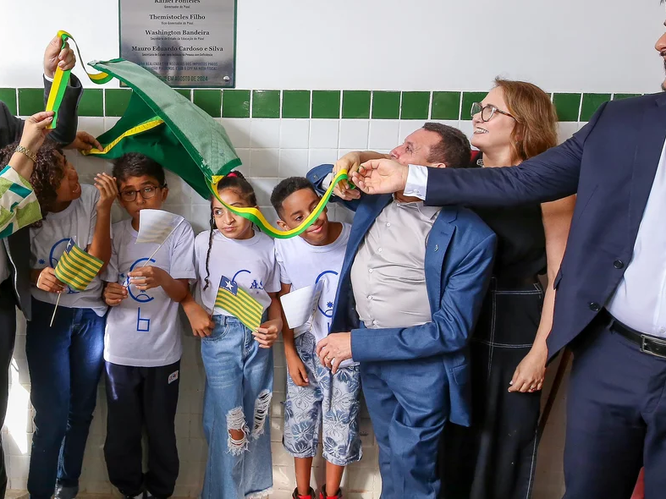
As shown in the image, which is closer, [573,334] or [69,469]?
[573,334]

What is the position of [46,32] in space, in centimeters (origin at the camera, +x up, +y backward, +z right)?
(87, -242, -114)

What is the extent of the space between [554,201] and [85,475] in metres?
2.31

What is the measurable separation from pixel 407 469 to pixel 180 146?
1470 mm

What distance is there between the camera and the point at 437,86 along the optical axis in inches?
103

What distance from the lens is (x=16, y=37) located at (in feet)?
7.91

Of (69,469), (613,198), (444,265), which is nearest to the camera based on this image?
(613,198)

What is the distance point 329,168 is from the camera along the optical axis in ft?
8.01

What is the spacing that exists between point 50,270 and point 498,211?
163 centimetres

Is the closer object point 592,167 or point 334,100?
point 592,167

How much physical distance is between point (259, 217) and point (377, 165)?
0.46 m

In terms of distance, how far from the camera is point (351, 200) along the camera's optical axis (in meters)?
2.39

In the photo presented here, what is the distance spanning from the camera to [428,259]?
2.16 m

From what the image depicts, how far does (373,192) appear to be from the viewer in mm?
2115

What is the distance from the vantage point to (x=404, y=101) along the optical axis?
2600 mm

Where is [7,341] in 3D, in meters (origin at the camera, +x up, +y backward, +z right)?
(-0.34, -2.25, -1.22)

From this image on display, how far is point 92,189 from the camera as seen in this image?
2430mm

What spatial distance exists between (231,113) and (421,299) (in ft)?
3.54

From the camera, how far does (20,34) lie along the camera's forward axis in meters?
2.41

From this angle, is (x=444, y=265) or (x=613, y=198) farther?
(x=444, y=265)

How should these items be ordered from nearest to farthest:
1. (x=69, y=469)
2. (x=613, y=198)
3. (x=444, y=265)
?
(x=613, y=198) → (x=444, y=265) → (x=69, y=469)

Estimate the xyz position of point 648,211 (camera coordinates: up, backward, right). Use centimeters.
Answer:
(10, -178, 84)

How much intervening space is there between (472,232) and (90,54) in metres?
1.63
